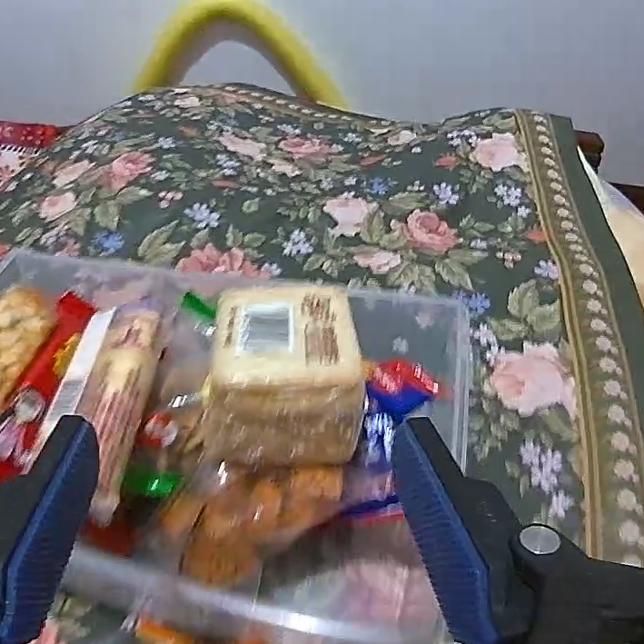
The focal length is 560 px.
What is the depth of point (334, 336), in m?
0.21
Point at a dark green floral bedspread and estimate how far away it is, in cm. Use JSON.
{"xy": [349, 198], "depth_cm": 47.8}
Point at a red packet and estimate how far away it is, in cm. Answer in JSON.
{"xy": [48, 362], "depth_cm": 26.0}
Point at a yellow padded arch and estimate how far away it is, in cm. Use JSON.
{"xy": [228, 9], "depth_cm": 123.4}
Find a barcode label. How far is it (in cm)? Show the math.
Pixel: (267, 330)
Edges: (238, 330), (292, 328)
Size in the image = sqrt((292 - 238)**2 + (330 - 328)**2) = 54 px
Real size ~ 2.1 cm
Depth = focal length * real size / size in the image = 560 * 2.1 / 54 = 21.8 cm
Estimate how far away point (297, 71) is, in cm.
132.5
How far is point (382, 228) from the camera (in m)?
0.43
